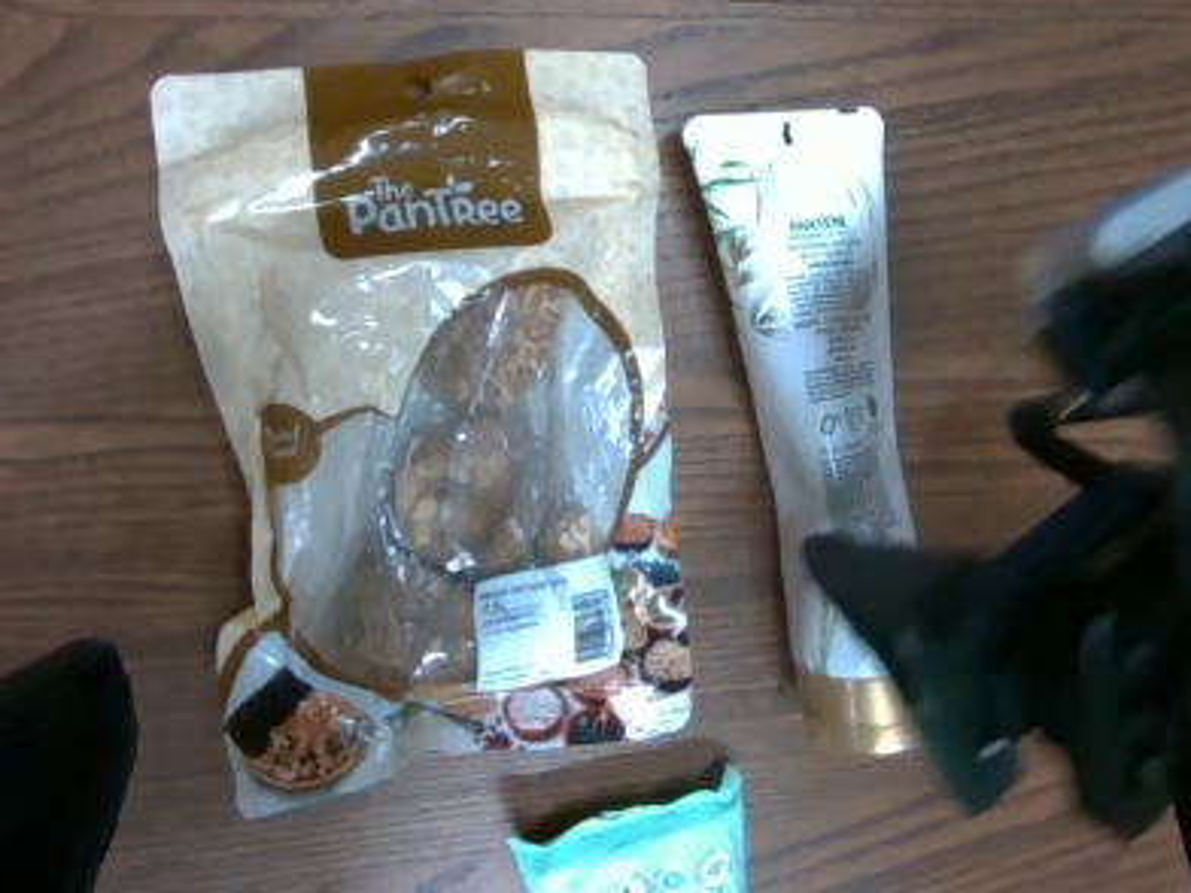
[request] If the package at x=411, y=205 were knocked straight sideways toward the farther of the photo's left and right edges, which edge would it head for, right or left?
A. right
B. left
[reply] A
[request] Would recording the width of the package at x=411, y=205 in place of the width of the printed white label at x=548, y=609 overestimate or underestimate the true width of the printed white label at x=548, y=609?
A. overestimate
B. underestimate
[reply] A
[request] If the package at x=411, y=205 is the target, which direction of camera turn would worsen the aim, left or right?
A. left
B. right
[reply] B
[request] With a single light equally far from each, which of the package at x=411, y=205 or the printed white label at x=548, y=609 would shade a bigger patch of the surface behind it?
A. the printed white label
B. the package
[reply] B
